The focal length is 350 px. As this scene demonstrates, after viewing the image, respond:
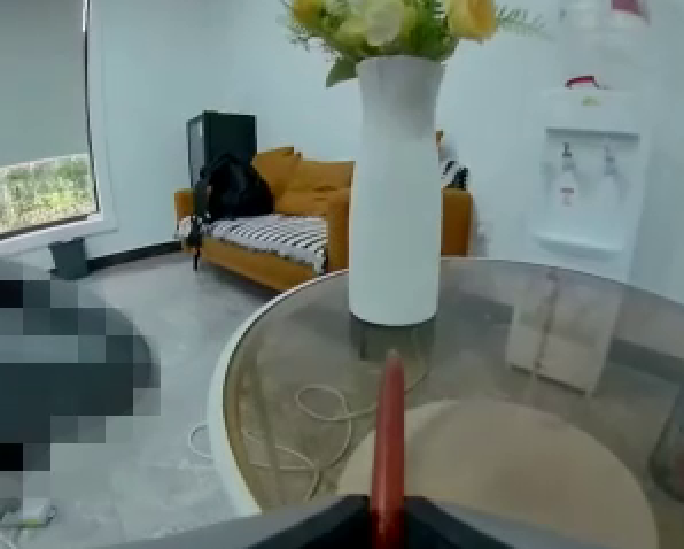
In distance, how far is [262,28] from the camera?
229.2 centimetres

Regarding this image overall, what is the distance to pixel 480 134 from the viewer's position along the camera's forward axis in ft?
4.22

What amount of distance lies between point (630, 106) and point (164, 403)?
1480mm

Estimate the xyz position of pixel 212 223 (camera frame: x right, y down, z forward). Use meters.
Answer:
(-0.671, -0.267, 1.779)

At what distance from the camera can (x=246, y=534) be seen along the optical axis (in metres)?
0.07

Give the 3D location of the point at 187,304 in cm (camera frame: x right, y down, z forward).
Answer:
(-79.5, 13.9, 172.5)

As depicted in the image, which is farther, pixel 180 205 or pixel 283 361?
pixel 180 205

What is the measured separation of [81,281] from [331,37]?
284.3cm

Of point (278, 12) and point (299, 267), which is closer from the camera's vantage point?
point (299, 267)

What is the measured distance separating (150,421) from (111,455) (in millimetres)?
145

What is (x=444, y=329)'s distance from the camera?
34.0 cm

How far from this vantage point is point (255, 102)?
8.250 ft

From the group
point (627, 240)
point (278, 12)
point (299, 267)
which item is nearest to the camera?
point (627, 240)

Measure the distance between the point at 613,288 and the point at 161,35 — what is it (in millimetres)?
3482

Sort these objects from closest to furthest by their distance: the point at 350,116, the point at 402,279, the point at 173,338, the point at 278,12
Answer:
1. the point at 402,279
2. the point at 173,338
3. the point at 350,116
4. the point at 278,12

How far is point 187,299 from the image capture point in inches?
70.22

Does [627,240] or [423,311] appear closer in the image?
[423,311]

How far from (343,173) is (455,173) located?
1.916 ft

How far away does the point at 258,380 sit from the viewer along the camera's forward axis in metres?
0.26

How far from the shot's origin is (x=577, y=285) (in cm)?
45.7

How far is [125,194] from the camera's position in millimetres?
2640

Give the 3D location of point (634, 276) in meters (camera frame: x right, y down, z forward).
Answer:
(0.966, -0.019, 0.915)

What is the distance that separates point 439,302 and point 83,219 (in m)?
3.14
